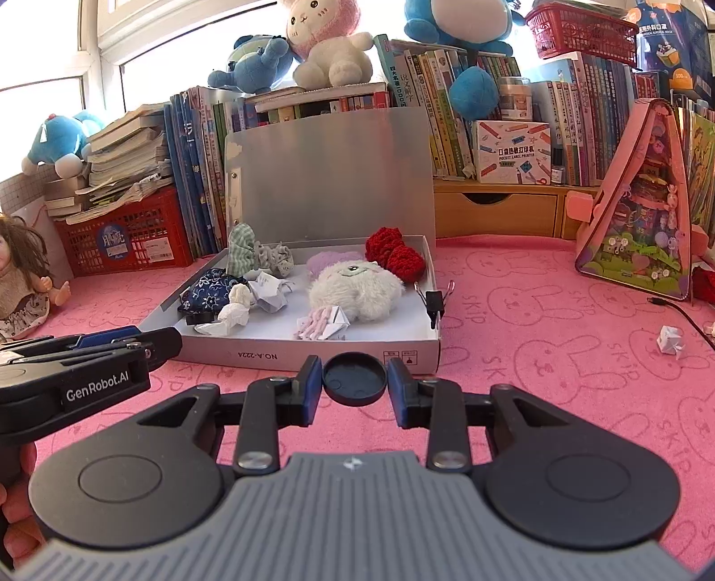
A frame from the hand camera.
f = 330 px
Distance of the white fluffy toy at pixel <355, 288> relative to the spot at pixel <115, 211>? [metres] 0.498
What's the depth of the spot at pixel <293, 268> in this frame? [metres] 0.457
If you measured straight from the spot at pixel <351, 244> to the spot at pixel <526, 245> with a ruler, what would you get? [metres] 0.258
